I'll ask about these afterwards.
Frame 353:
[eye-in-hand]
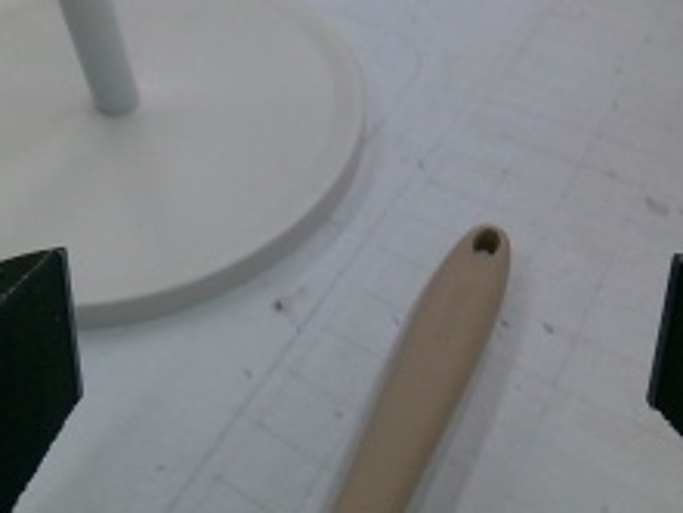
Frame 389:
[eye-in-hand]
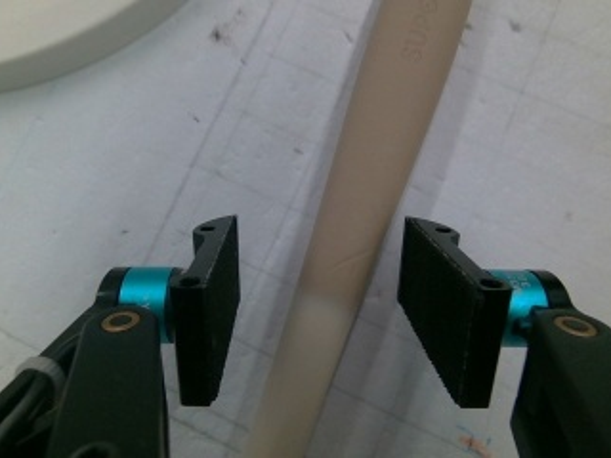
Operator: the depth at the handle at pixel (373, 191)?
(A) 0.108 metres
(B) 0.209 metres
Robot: (A) 0.108 metres
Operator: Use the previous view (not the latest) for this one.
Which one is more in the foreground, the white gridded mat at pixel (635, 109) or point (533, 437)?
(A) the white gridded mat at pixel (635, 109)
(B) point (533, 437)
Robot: (B) point (533, 437)
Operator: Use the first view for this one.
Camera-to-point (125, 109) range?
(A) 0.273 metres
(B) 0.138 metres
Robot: (A) 0.273 metres
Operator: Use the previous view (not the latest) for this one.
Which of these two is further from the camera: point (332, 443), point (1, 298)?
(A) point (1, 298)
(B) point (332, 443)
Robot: (B) point (332, 443)
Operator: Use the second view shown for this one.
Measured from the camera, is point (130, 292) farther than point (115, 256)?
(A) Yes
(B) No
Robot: (B) No
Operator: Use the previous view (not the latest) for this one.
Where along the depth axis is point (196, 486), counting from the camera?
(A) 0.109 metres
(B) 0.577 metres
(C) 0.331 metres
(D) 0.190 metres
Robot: (D) 0.190 metres
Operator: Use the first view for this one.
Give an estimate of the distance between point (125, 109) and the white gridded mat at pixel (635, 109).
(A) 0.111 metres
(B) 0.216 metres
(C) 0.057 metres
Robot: (B) 0.216 metres
